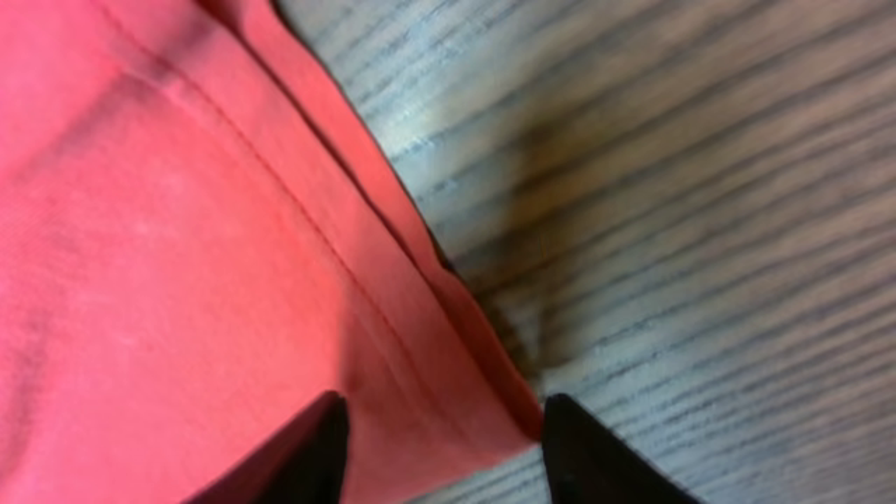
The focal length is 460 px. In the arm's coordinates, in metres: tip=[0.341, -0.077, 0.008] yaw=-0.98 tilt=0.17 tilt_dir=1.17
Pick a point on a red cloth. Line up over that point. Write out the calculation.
Red cloth: at (226, 282)
Spot straight below the gripper: (448, 384)
Error right in the image ≈ -0.052 m
Error up in the image ≈ 0.023 m
Image right, in the arm's axes = (cos(yaw), sin(yaw)) = (cos(-0.98), sin(-0.98)) = (0.557, -0.830)
Image up, in the arm's axes = (-sin(yaw), cos(yaw)) = (0.830, 0.557)
Move = error right × image right + error up × image up = -0.052 × (0.557, -0.830) + 0.023 × (0.830, 0.557) = (-0.010, 0.056) m
Goal = tip + move = (0.341, -0.077) + (-0.010, 0.056) = (0.331, -0.021) m
Distance to move = √((-0.010)² + 0.056²) = 0.057 m
Lined up before moving (within 0.02 m)? 0.057 ≥ 0.02, so no
